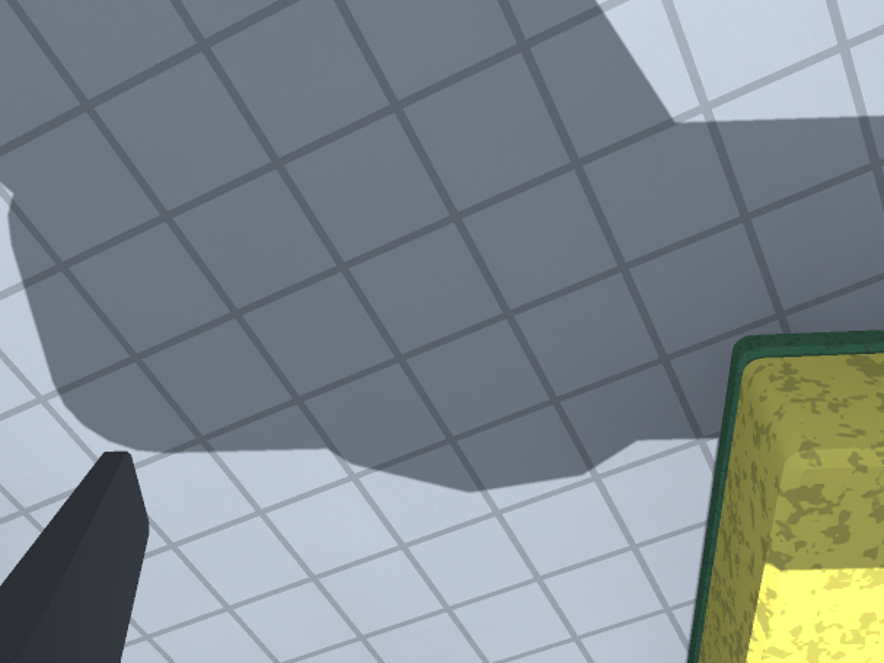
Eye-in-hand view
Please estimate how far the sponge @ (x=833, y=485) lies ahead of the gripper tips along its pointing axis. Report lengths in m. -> Approx. 0.012 metres.
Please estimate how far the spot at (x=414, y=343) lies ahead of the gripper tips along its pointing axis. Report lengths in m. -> Approx. 0.047 metres.
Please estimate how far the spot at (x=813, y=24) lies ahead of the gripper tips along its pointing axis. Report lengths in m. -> Approx. 0.047 metres.
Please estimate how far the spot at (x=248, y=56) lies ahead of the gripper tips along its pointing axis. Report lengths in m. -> Approx. 0.047 metres.
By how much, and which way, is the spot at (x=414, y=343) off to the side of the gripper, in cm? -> Left 1.4 centimetres.
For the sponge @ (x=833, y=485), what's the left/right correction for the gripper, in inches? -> Right 1.9 inches.
